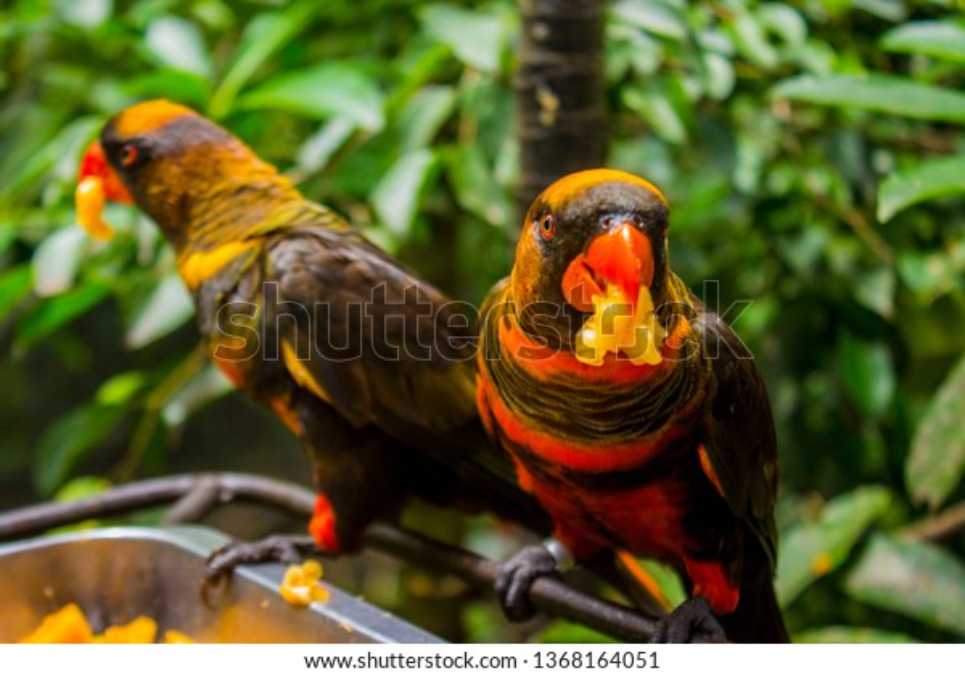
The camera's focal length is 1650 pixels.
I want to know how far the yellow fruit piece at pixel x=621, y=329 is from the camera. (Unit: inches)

About 19.1 inches

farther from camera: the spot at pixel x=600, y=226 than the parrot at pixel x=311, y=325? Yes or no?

No

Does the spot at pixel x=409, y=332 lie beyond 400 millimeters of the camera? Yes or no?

Yes

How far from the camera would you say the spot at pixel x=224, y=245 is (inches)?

About 25.7 inches

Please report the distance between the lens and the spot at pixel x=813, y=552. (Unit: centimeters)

About 75.4 centimeters

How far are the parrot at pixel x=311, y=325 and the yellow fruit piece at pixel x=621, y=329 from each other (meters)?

About 0.176 meters

